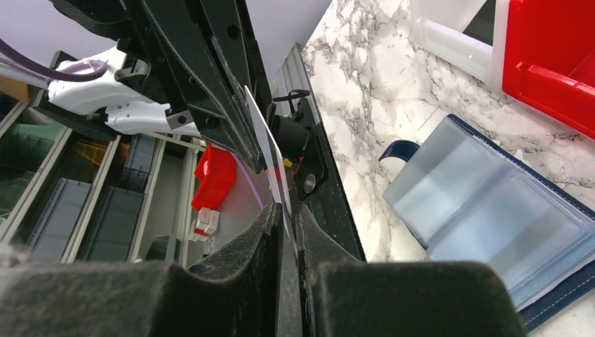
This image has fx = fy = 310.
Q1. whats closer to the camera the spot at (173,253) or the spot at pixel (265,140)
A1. The spot at pixel (265,140) is nearer.

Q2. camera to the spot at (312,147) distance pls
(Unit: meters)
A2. 0.482m.

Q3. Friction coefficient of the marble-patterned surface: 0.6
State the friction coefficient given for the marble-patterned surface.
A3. 0.6

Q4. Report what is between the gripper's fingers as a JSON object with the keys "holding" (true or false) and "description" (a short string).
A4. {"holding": true, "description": "thin, pale, flat item seen nearly edge-on"}

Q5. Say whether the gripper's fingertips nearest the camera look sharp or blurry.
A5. blurry

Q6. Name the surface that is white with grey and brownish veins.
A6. a marble-patterned tabletop

